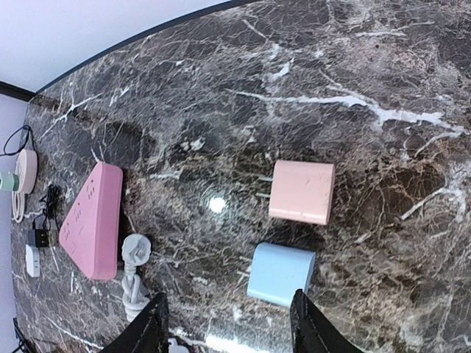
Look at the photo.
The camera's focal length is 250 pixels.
the depth move for the pale blue plastic charger to reach the white plug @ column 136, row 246, relative to the camera, is farther
Best lateral move for the gripper to clear the white plug: right.
Left/right direction to push the pale blue plastic charger to the white plug: left.
